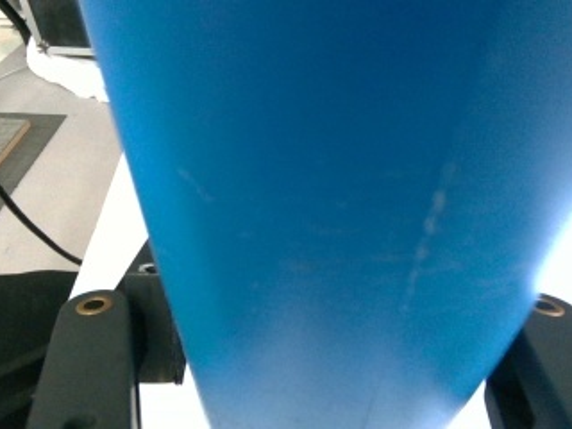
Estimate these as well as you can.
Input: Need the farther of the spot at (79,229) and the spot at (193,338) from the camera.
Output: The spot at (79,229).
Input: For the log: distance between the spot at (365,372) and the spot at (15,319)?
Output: It's about 34.1 cm.
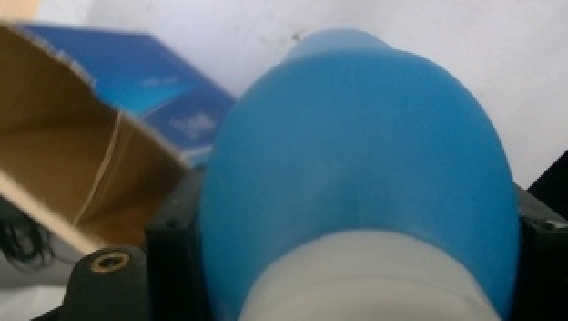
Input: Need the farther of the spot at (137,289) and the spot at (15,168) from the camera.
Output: The spot at (15,168).
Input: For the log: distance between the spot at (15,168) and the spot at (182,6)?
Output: It's about 20.4 cm.
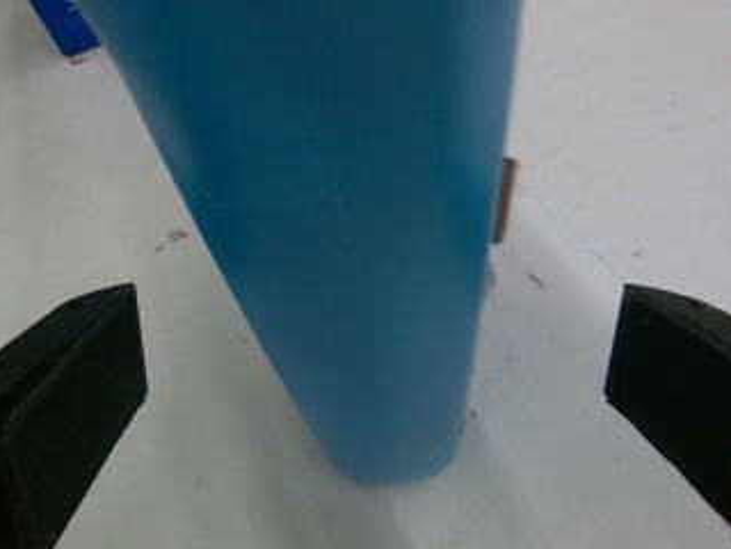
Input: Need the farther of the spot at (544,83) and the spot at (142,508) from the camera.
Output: The spot at (544,83).
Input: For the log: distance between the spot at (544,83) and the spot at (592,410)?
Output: It's about 16.2 cm.
